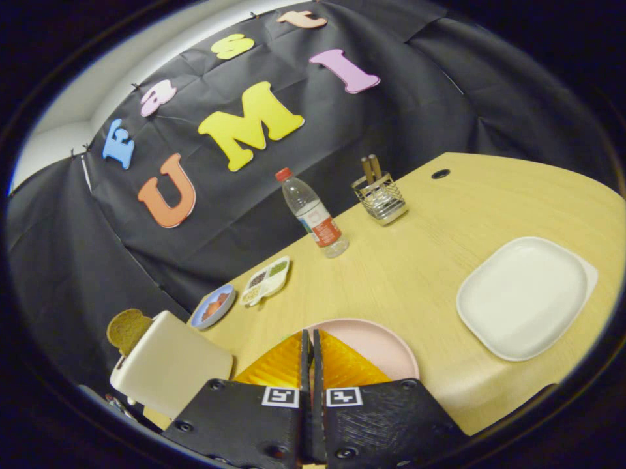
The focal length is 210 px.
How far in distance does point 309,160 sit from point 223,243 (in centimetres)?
51.8

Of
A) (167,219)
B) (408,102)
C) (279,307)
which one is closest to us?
(279,307)

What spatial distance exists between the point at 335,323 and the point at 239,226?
683mm

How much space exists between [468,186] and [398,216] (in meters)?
0.188

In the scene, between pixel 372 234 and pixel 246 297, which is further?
pixel 246 297

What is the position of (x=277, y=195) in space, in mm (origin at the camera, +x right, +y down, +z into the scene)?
(-135, -168, 775)

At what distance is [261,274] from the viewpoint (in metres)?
0.590

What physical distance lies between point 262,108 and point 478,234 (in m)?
0.832

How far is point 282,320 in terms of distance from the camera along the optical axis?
35.3cm

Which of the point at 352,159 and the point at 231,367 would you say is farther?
the point at 352,159

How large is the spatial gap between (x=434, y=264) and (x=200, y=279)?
3.134 ft

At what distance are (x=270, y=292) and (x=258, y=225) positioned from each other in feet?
1.377

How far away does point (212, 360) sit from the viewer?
24.5cm

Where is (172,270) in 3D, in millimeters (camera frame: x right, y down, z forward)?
(-691, 195, 847)

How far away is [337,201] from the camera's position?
2.593 ft

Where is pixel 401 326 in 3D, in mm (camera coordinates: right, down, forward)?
(101, 120, 203)

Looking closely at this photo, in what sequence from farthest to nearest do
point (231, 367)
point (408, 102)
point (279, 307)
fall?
point (408, 102) > point (279, 307) > point (231, 367)

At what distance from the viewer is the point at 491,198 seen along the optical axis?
0.274m

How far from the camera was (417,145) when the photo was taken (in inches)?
27.41

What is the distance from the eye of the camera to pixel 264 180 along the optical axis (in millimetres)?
755

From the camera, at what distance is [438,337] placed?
0.513 ft

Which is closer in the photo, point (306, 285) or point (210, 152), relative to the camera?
point (306, 285)

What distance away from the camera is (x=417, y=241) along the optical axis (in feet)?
1.060
